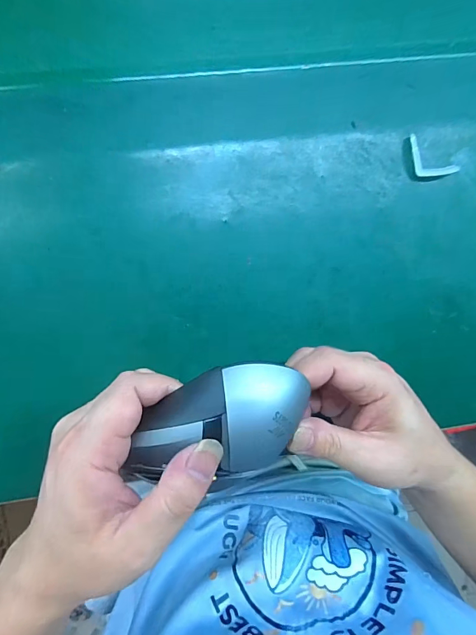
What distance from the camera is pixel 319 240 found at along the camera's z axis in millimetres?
300

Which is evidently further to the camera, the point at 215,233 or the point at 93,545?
the point at 215,233

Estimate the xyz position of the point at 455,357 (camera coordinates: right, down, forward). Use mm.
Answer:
(184, 34, 320)

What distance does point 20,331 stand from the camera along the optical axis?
0.283 meters

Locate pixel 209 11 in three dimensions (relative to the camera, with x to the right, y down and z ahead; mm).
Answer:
(-22, -237, 294)

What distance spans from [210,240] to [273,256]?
0.050 meters

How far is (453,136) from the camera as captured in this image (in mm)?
303

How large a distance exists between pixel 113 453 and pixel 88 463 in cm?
1.2

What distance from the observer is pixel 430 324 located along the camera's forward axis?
1.033 ft

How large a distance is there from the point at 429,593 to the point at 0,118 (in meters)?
0.448

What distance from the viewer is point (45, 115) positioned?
0.272 meters

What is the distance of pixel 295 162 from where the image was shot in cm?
29.2

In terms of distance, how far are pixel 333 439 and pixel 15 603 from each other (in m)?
0.190

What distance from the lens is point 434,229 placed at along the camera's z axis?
0.308 meters

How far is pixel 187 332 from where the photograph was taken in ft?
0.965

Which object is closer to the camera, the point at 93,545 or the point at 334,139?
the point at 93,545

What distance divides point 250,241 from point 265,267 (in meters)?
0.024

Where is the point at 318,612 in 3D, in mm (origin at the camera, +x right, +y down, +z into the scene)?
(55, 203, 260)

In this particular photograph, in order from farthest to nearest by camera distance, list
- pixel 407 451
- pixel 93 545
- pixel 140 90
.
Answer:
pixel 140 90 > pixel 407 451 > pixel 93 545

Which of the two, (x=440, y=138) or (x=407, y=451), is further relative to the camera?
(x=440, y=138)

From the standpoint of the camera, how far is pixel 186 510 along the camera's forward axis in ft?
0.576

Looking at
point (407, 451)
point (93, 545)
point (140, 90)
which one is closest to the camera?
point (93, 545)

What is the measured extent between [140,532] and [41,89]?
0.977ft
